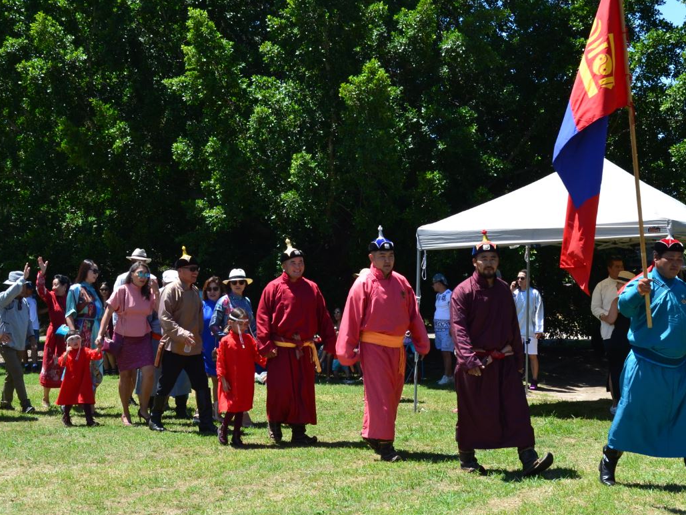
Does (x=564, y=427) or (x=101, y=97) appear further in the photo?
(x=101, y=97)

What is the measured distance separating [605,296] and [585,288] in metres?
4.01

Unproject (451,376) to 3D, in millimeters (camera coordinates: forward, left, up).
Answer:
(16516, -1816, -1999)

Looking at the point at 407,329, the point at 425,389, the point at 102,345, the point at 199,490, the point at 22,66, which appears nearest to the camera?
the point at 199,490

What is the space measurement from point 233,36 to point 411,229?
251 inches

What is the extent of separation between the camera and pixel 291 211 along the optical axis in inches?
656

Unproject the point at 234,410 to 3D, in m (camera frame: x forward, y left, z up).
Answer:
(9.46, 1.03, -1.46)

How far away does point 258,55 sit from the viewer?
20.9 m

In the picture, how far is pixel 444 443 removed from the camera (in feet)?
31.5

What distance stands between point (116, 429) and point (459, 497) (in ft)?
15.5

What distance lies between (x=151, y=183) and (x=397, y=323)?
40.5 ft

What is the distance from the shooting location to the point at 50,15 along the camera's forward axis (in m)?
21.8

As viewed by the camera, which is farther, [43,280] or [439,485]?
[43,280]

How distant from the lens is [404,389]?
49.7 feet

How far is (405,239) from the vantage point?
19.0 m

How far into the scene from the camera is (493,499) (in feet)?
22.9

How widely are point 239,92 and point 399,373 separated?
10.1m

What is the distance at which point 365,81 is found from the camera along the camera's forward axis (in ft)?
53.0

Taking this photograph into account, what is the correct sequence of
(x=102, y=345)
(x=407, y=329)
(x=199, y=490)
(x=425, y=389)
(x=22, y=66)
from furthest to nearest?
(x=22, y=66) > (x=425, y=389) > (x=102, y=345) > (x=407, y=329) > (x=199, y=490)

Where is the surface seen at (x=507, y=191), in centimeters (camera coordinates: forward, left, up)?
(2111, -355, 142)

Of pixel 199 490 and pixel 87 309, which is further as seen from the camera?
pixel 87 309

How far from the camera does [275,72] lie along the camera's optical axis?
19597 millimetres

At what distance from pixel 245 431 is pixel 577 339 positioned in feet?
50.4
